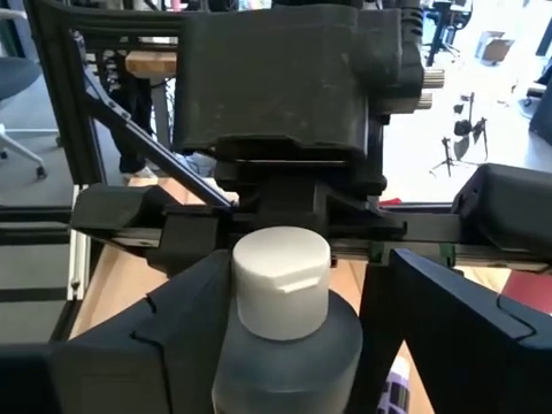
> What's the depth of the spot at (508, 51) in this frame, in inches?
167.0
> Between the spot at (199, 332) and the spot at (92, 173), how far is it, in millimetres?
495
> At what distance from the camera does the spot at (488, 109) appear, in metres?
3.617
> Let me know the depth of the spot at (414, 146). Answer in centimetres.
278.7
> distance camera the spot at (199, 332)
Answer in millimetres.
76
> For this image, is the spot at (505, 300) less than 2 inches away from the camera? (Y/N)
N
